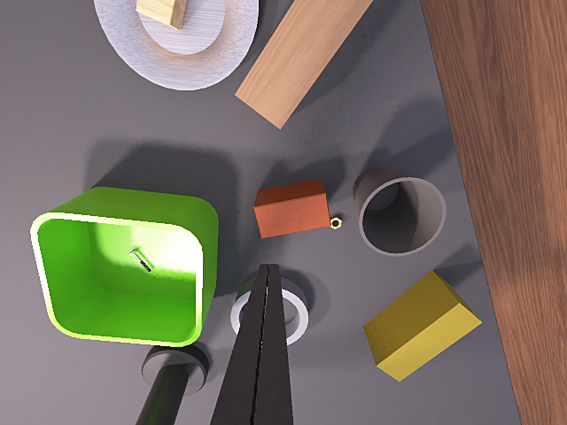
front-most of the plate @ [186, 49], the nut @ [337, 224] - The plate
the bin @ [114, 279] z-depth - 37.8 centimetres
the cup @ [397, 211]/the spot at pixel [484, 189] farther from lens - The spot at pixel [484, 189]
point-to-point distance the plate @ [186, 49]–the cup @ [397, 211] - 26.3 centimetres
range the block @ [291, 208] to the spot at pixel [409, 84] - 16.7 centimetres
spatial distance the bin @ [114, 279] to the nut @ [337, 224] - 28.4 centimetres
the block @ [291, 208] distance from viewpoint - 28.9 centimetres
